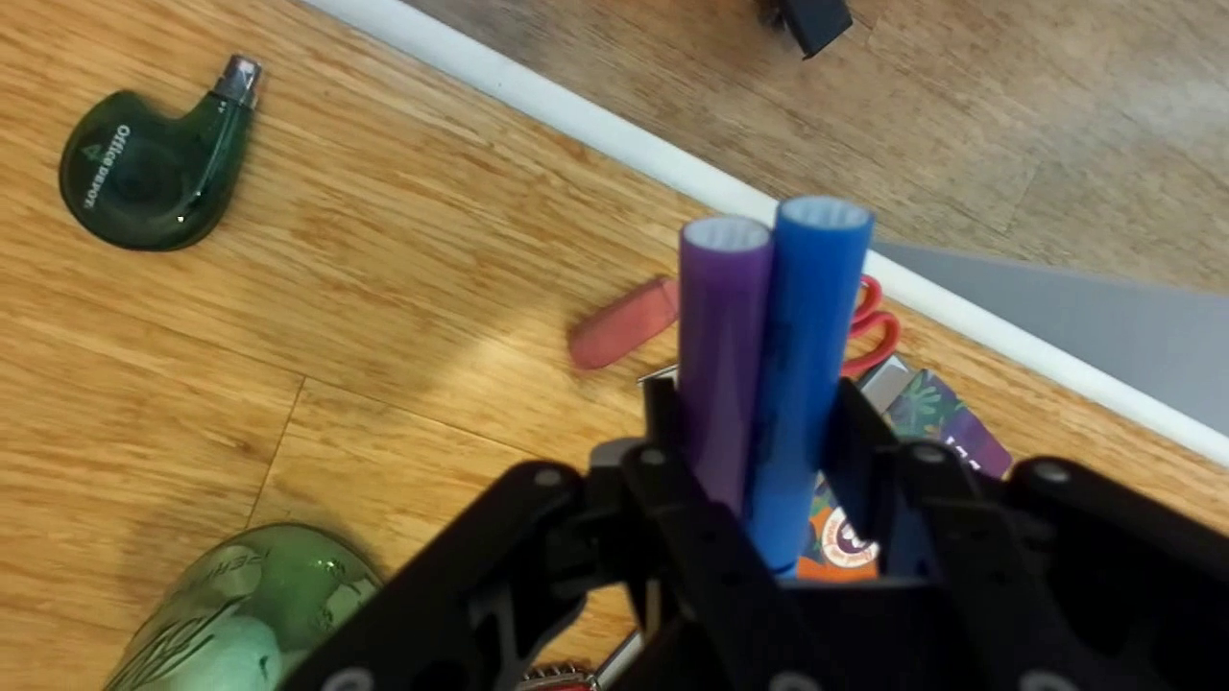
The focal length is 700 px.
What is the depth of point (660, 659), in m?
0.084
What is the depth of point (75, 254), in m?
0.268
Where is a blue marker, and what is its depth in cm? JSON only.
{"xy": [816, 308], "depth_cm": 13.5}
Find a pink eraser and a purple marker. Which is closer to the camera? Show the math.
Pink eraser: at (624, 323), depth: about 31.0 cm
Purple marker: at (721, 325), depth: about 13.7 cm
Compare the depths: 13.7 < 31.0
Closer to the camera: purple marker
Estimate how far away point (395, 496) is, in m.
0.317
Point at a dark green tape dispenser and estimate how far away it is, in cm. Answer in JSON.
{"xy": [145, 182], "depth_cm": 25.3}
